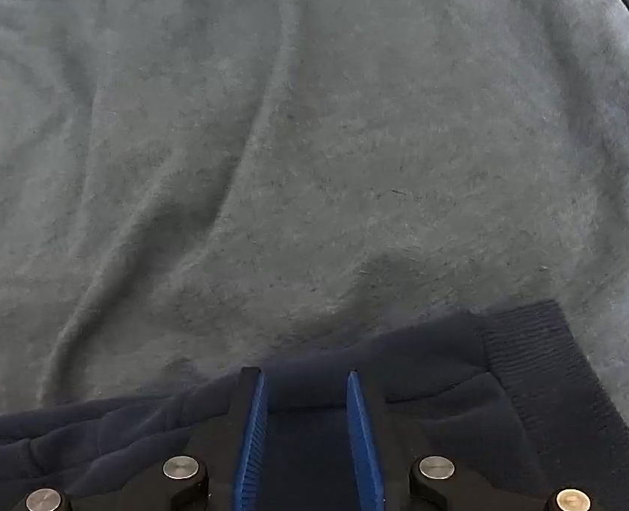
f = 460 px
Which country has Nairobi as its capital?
Nairobi is the capital of Kenya.

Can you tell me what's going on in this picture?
A gripper with two blue-lined fingers is positioned over a dark navy garment with a ribbed edge, which lies on a soft, wrinkled grey fabric.

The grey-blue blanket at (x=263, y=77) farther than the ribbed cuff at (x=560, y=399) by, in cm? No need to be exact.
About 8 centimeters.

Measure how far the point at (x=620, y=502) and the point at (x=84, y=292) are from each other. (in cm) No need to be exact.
About 22 centimeters.

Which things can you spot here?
A grey blanket-like fabric, a dark navy garment with a ribbed end, and a black gripper with blue finger pads.

